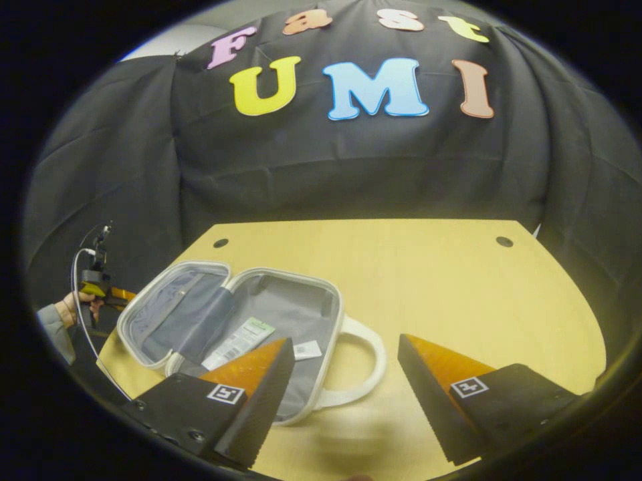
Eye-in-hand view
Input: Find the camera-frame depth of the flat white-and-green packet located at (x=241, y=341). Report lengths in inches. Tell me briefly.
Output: Close to 11.6 in.
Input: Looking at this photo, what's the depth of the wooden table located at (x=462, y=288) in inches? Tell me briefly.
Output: That's 13.8 in.
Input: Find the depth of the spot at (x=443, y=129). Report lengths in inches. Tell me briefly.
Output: About 21.7 in.
